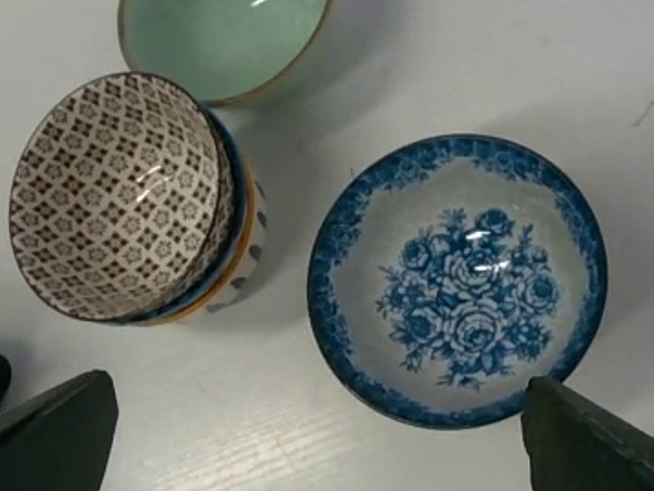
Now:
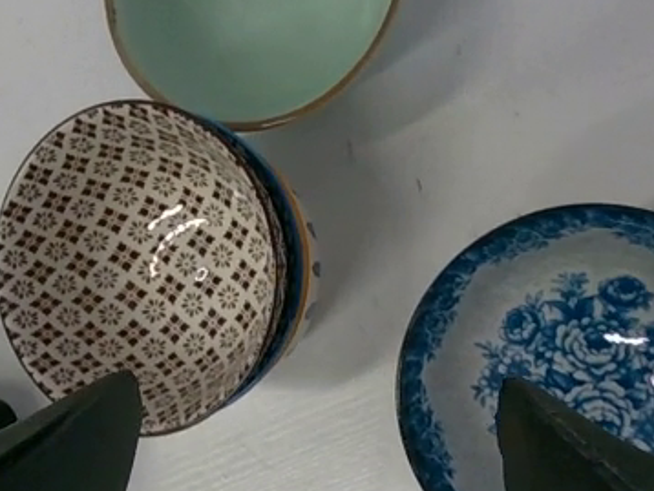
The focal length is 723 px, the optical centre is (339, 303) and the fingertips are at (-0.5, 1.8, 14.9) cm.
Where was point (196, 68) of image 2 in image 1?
[182, 77]
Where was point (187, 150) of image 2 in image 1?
[166, 120]
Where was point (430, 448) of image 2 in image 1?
[333, 329]
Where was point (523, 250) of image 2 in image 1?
[409, 180]
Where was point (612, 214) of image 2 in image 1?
[467, 142]
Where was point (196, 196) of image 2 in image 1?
[173, 164]
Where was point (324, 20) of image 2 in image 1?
[280, 47]
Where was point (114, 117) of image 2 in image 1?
[113, 87]
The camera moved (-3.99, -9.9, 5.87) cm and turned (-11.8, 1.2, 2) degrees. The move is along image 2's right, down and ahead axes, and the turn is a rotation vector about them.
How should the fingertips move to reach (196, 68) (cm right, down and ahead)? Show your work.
Match in image 1: (182, 77)
Lens distortion: small
Without the rotation = (182, 77) rotated by (11.8, -1.2, -2) degrees = (139, -95)
Disparity in y = -95 - 68 = -163 px
Pixels from centre = -95 - 303 = -398 px
Depth = (focal length × move down - pixels from centre × move ahead) / disparity = (723 × (-9.9) - (-398) × 5.87) / (-163) = (-7157.7 - (-2336.26)) / (-163) = -4821.44 / (-163) = 29.6 cm
Right of the camera = (x - centre x) × depth / focal length = (196 - 339) × 29.6 / 723 = -5.9 cm
Down from the camera = (y - centre y) × depth / focal length = (68 - 303) × 29.6 / 723 = -9.6 cm
Offset = (right, down, depth) - fingertips = (-5.9, -9.6, 29.6) - (-0.5, 1.8, 14.9) = (-5.4, -11.4, 14.7) cm
Between the fingers? no
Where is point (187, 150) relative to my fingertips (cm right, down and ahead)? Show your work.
Match in image 1: (166, 120)
Lens distortion: small
Without the rotation = (166, 120) rotated by (11.8, -1.2, -2) degrees = (126, -44)
Disparity in y = -44 - 150 = -194 px
Pixels from centre = -44 - 303 = -347 px
Depth = (focal length × move down - pixels from centre × move ahead) / disparity = (723 × (-9.9) - (-347) × 5.87) / (-194) = (-7157.7 - (-2036.89)) / (-194) = -5120.81 / (-194) = 26.4 cm
Right of the camera = (x - centre x) × depth / focal length = (187 - 339) × 26.4 / 723 = -5.6 cm
Down from the camera = (y - centre y) × depth / focal length = (150 - 303) × 26.4 / 723 = -5.6 cm
Offset = (right, down, depth) - fingertips = (-5.6, -5.6, 26.4) - (-0.5, 1.8, 14.9) = (-5.1, -7.4, 11.5) cm
Between the fingers? no
